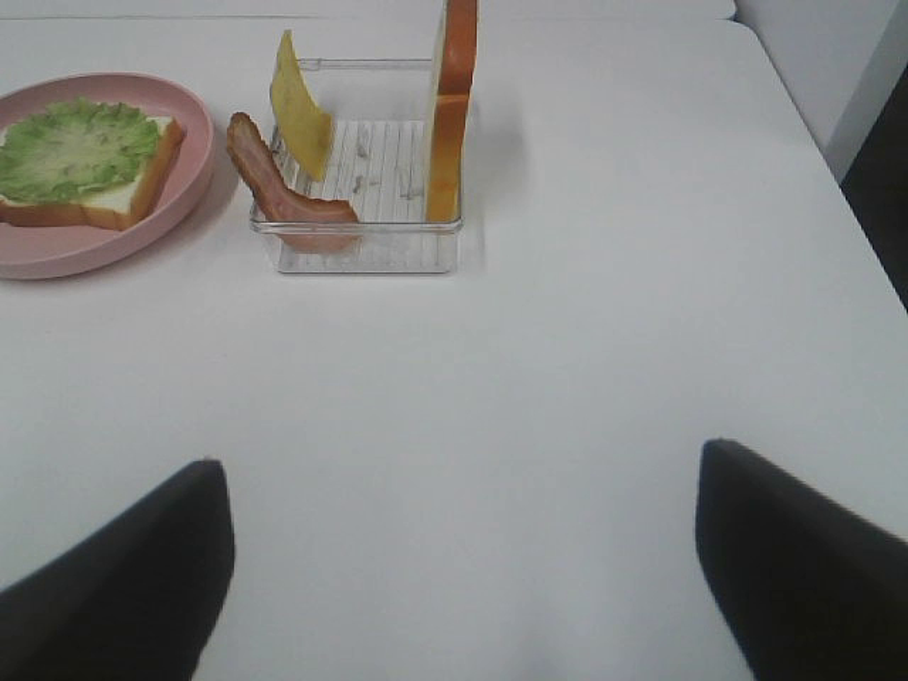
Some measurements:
Input: Which one's nearer to the gripper jaws — the bread slice @ (x=118, y=206) or the bacon?
Output: It would be the bacon.
